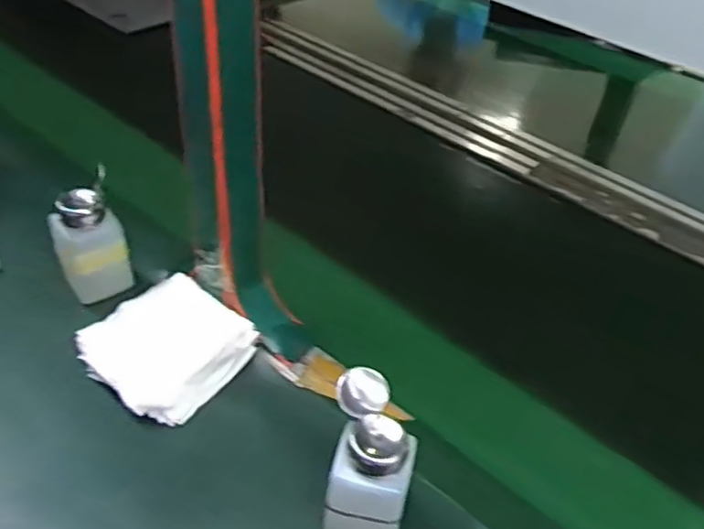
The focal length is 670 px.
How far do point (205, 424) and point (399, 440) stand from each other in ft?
0.574

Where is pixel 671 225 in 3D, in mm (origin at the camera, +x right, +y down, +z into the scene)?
(378, -46, 794)

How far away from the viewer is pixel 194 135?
54.3 centimetres

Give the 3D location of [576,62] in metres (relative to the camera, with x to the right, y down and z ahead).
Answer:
(0.431, -0.387, 1.286)

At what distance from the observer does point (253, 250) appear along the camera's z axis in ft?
1.971

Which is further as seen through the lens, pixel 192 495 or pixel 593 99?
pixel 593 99

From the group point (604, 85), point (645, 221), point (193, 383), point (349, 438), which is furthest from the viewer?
point (604, 85)

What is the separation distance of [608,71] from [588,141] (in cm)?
15.2

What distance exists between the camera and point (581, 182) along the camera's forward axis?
33.59 inches

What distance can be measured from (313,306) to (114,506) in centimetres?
25.2

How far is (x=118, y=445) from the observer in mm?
509

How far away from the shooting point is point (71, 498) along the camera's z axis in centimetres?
48.5

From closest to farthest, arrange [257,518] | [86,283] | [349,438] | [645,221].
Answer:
[349,438] → [257,518] → [86,283] → [645,221]

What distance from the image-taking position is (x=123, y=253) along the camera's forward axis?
2.002 feet

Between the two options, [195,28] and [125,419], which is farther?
[125,419]

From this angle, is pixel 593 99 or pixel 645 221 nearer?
pixel 645 221

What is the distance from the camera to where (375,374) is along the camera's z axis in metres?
0.451

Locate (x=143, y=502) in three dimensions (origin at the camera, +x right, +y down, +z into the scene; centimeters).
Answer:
(-15.3, 17.5, 49.1)

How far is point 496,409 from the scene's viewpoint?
2.490 ft

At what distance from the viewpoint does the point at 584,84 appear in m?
1.350

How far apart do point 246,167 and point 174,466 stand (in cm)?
24.1

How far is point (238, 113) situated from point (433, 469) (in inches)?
12.17

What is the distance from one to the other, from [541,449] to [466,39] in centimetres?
150.6
